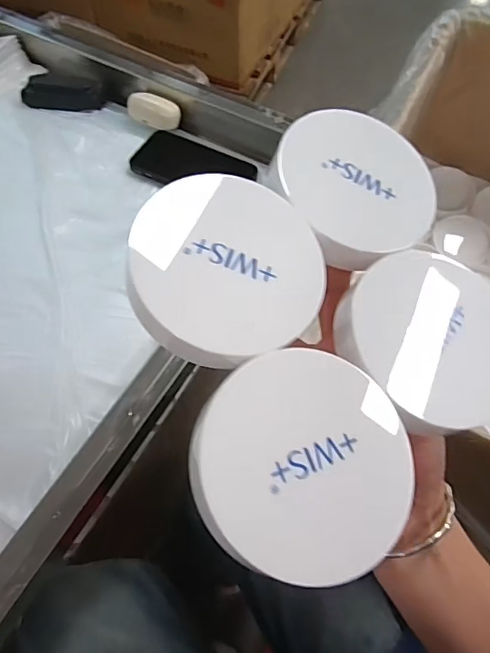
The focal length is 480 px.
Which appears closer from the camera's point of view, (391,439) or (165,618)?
(391,439)

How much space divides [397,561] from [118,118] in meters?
0.61

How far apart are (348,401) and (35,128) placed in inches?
24.45

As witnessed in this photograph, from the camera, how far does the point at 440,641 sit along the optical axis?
25.2cm

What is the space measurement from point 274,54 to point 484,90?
1.37 metres

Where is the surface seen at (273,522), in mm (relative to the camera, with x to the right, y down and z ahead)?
(9, 62, 156)

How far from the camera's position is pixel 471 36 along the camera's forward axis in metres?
0.55

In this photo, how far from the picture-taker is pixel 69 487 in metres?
0.37

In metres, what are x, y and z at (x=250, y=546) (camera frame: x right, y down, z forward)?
(0.002, 0.068, 0.151)

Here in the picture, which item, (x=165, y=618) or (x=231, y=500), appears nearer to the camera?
(x=231, y=500)

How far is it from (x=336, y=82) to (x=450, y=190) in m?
1.87

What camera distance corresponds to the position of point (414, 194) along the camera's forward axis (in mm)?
223

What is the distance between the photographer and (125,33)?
1.66 m

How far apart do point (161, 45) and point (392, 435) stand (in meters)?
1.78

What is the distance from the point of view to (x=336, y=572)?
0.505 feet

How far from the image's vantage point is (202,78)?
4.217 feet

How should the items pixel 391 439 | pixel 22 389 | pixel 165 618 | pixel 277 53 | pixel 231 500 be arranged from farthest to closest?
pixel 277 53
pixel 165 618
pixel 22 389
pixel 391 439
pixel 231 500

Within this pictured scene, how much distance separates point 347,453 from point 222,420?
0.05m

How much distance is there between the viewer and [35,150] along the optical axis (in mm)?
606

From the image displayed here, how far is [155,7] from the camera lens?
1527 millimetres

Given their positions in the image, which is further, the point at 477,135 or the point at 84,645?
the point at 477,135

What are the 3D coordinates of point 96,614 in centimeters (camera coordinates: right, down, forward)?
(-16.4, 31.9, 53.7)

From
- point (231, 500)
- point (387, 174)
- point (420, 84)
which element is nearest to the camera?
point (231, 500)
